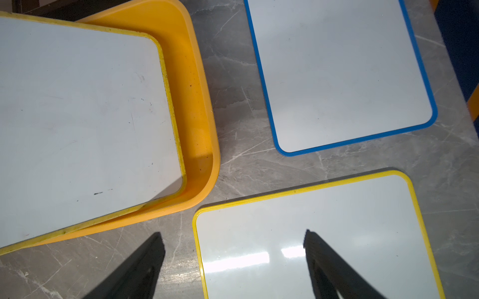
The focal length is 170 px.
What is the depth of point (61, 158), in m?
0.155
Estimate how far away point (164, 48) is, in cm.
26.2
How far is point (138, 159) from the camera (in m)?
0.190
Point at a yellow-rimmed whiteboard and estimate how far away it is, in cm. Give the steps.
Location: (92, 158)
Edge pixels: (92, 25), (92, 224)
Size in the image = 224 − 25 = 199 px
True size ≈ 19.8 cm
Distance = focal length × true size / size in the image = 170 × 19.8 / 199 = 16.9 cm
